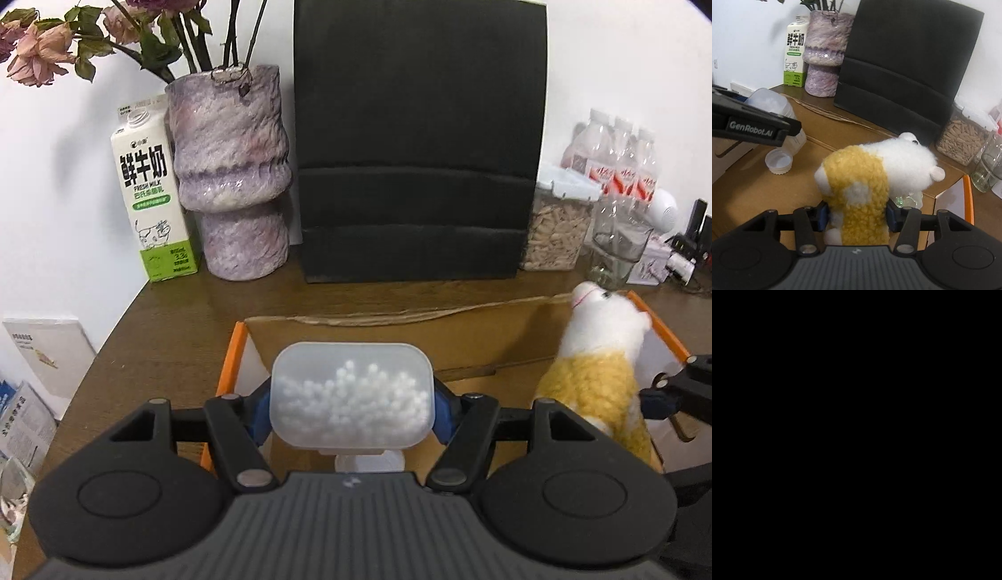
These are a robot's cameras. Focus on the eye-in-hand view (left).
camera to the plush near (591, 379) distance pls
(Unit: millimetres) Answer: Roughly 128 millimetres
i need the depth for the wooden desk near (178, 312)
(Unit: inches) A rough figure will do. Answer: Roughly 13 inches
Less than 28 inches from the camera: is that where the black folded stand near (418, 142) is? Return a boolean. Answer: True
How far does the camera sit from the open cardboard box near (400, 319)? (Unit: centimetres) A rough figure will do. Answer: Roughly 22 centimetres
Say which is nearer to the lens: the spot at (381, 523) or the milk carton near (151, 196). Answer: The spot at (381, 523)
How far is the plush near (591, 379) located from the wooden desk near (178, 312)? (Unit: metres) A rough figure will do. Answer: Roughly 0.37 metres
